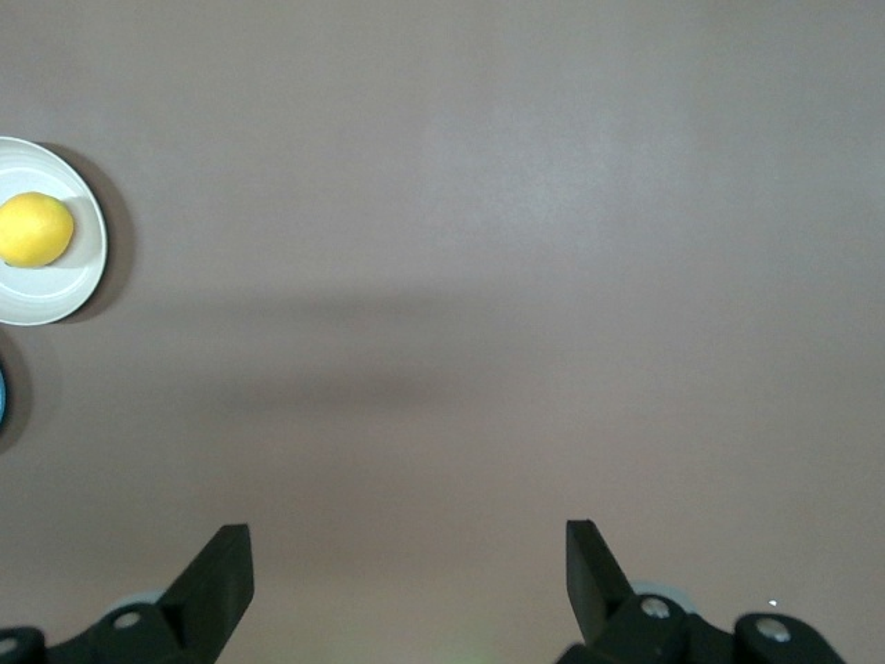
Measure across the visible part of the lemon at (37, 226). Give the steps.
True size ≈ 7.6 cm
Edge pixels: (37, 192), (37, 266)
Apparent size = 266 - 192 = 74 px
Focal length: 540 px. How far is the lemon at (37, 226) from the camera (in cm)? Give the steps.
Distance from the camera = focal length × true size / apparent size = 540 × 7.6 / 74 = 55.5 cm
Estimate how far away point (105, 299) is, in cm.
61.2
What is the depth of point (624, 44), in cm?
53.8
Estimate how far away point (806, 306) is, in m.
0.58
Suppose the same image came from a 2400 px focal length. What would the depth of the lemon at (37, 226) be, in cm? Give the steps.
Distance from the camera = focal length × true size / apparent size = 2400 × 7.6 / 74 = 246.5 cm
